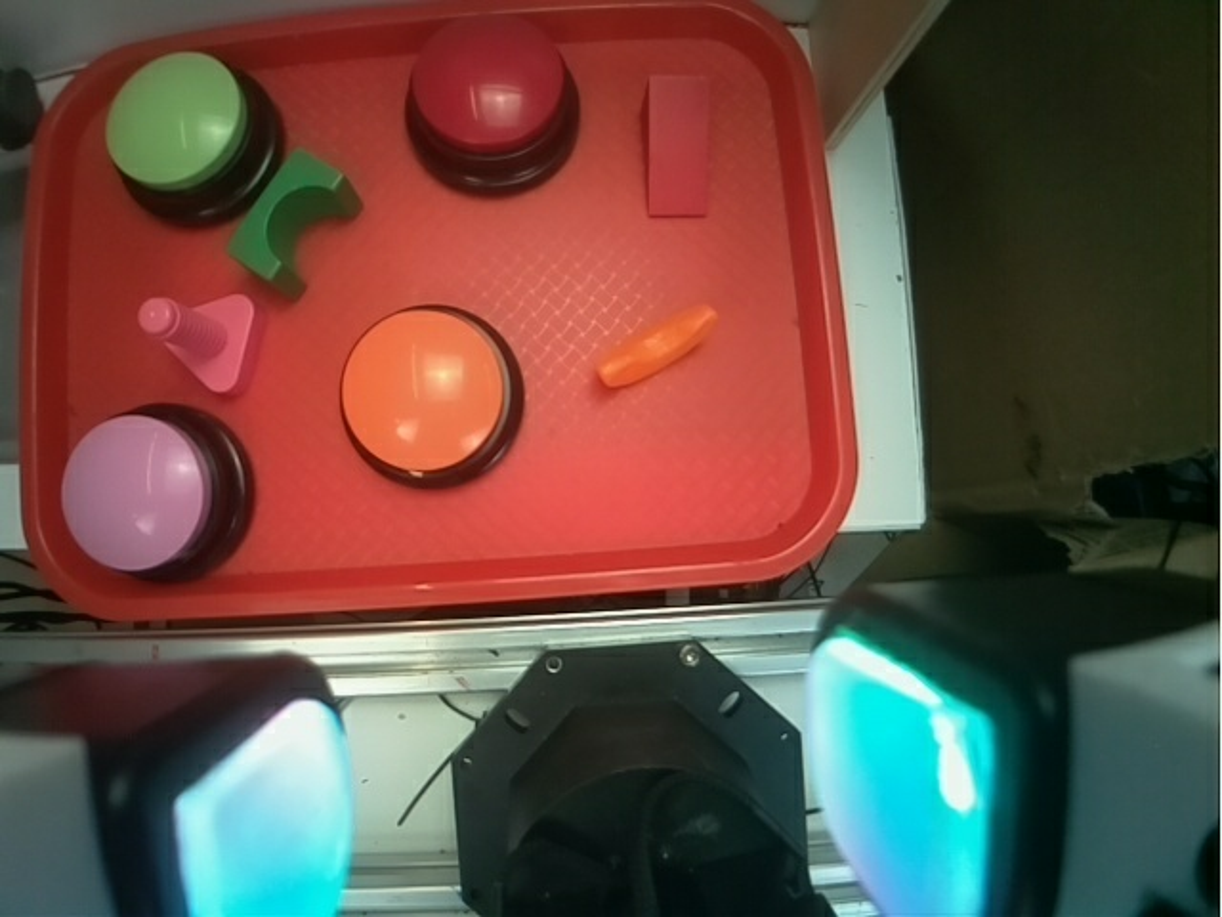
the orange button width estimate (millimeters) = 82
